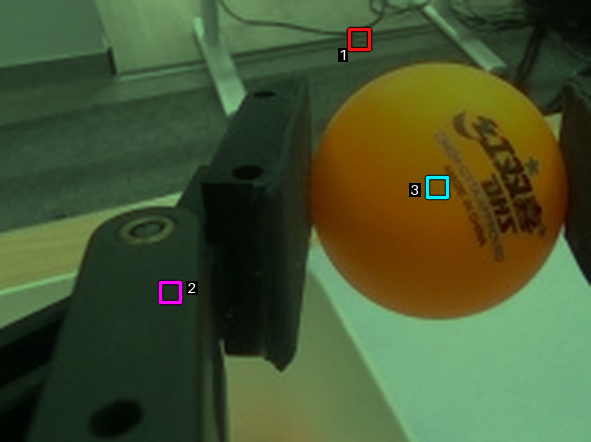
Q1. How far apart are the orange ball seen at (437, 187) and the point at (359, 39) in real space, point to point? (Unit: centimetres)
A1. 199.1

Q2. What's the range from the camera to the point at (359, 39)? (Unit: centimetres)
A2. 199.2

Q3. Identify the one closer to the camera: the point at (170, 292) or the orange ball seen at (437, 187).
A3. point at (170, 292)

